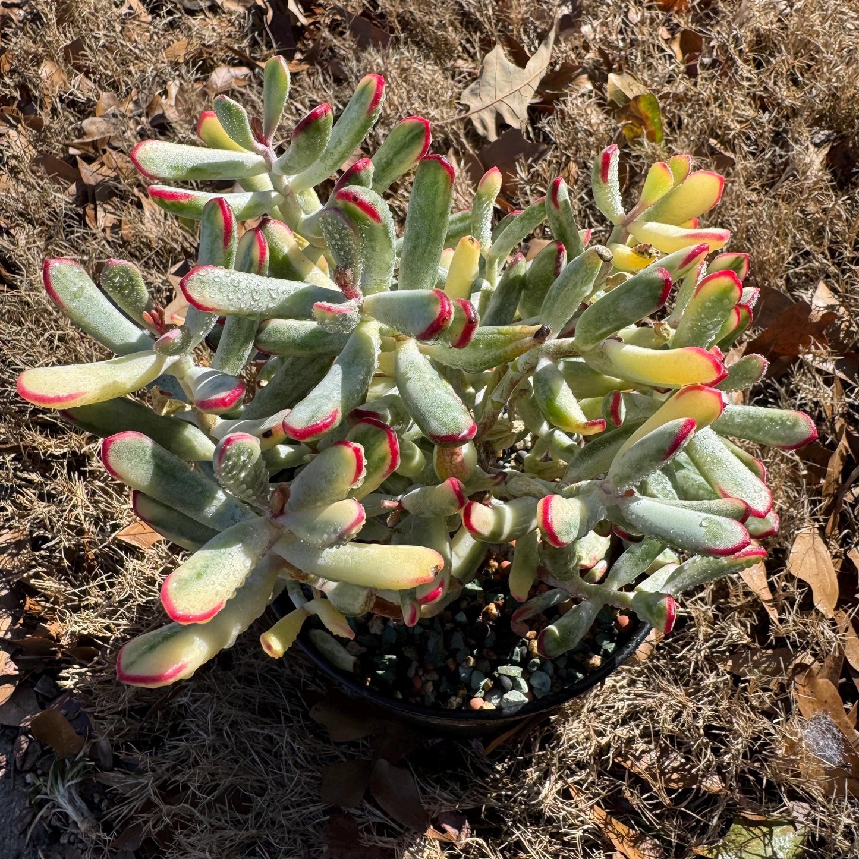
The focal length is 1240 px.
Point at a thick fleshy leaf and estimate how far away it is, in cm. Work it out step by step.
Pixel: (366, 563)
Endpoints: (275, 550), (440, 569)
Size in the image = √((440 − 275)² + (569 − 550)²) = 166 px
Real size ≈ 5.7 cm
Distance = focal length × real size ÷ size in the image = 1240 × 5.7 ÷ 166 = 42.6 cm
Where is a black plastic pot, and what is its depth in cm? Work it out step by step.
Pixel: (465, 716)
Endpoints: (308, 656), (622, 664)
Size in the image = √((622 − 308)² + (664 − 656)²) = 314 px
Real size ≈ 14.3 cm
Distance = focal length × real size ÷ size in the image = 1240 × 14.3 ÷ 314 = 56.5 cm
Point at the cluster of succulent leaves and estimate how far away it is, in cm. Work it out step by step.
Pixel: (421, 388)
Endpoints: (30, 370), (812, 424)
Size in the image = √((812 − 30)² + (424 − 370)²) = 784 px
Real size ≈ 29.3 cm
Distance = focal length × real size ÷ size in the image = 1240 × 29.3 ÷ 784 = 46.3 cm
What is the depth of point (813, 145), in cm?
79.1
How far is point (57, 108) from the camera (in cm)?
81.9
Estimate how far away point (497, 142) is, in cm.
77.7
